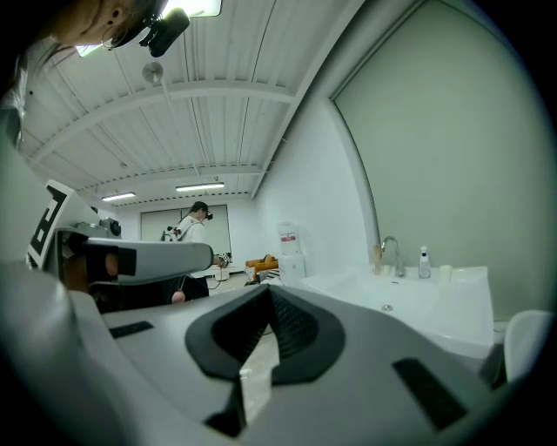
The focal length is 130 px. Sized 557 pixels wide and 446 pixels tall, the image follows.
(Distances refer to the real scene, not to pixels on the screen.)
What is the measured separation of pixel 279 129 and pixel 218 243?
3.869 metres

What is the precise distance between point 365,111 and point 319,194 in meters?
0.956

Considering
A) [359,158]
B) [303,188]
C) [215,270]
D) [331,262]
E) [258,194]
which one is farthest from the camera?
[258,194]

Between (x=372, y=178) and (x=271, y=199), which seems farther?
(x=271, y=199)

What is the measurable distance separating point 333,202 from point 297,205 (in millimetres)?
760

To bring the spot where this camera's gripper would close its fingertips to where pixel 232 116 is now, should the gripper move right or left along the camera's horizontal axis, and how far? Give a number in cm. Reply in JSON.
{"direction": "left", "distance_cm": 63.0}

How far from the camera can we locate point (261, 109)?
1544 millimetres

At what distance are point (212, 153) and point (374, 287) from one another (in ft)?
9.959

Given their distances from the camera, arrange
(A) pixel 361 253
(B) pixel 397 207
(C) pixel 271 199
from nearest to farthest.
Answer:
(B) pixel 397 207 → (A) pixel 361 253 → (C) pixel 271 199

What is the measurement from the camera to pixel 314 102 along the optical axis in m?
1.243

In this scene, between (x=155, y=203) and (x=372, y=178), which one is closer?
(x=372, y=178)

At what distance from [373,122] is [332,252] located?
1.275m

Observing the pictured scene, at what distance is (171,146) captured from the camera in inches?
70.69

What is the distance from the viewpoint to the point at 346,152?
100.2cm

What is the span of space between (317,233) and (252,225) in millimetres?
3401

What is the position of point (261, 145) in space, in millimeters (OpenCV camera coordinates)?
(-292, -1498, 2356)

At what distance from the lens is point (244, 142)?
2.199m

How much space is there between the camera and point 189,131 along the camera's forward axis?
1636mm

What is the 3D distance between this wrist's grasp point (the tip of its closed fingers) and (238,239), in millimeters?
4525

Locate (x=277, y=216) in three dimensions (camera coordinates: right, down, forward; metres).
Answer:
(0.015, -0.110, 2.802)

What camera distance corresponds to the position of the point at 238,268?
4.219m

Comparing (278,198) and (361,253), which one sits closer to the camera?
(361,253)

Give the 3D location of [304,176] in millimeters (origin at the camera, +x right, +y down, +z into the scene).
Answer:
(370, -604, 1686)

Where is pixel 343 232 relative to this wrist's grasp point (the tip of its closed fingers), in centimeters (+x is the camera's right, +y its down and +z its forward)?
(61.7, 4.3, 101.6)

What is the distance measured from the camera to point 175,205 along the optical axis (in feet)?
12.913

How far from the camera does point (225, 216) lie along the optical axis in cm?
447.7

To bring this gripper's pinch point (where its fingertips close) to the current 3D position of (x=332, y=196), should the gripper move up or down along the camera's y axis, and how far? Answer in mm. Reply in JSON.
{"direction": "up", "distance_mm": 300}
